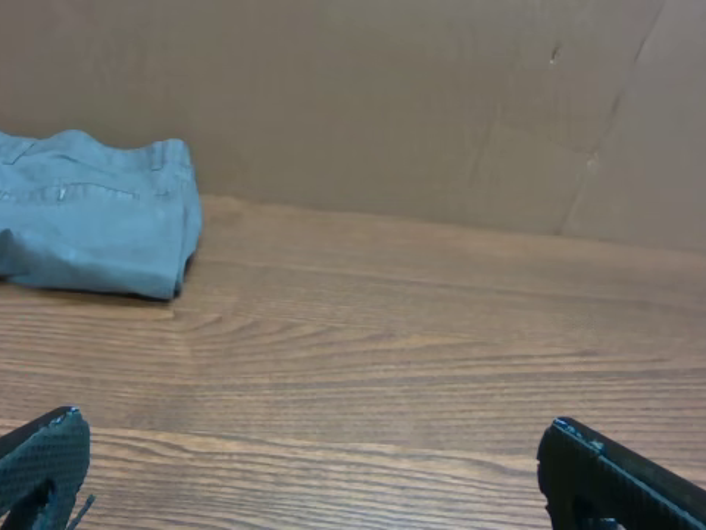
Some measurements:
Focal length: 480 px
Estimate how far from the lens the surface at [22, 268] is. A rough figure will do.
~36 cm.
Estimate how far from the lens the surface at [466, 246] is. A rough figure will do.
~59 cm.
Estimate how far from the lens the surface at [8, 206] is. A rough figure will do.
~38 cm.
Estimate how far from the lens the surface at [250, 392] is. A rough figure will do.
~32 cm.
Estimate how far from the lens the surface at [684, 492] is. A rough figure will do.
~7 cm.
